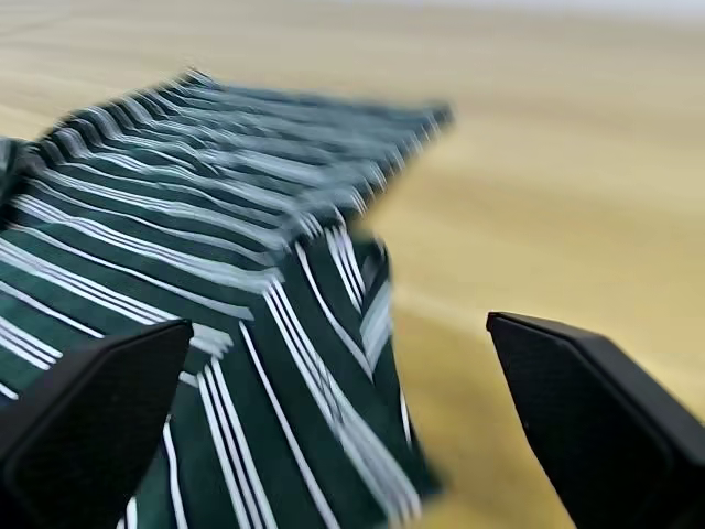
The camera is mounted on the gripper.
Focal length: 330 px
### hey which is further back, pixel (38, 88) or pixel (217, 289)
Pixel (38, 88)

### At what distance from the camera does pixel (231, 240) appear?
0.185 metres

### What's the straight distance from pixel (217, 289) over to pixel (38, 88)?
0.449 metres

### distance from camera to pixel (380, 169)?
0.216 metres

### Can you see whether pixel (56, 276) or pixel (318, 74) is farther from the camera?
Pixel (318, 74)

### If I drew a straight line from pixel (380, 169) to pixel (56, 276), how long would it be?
0.197 metres

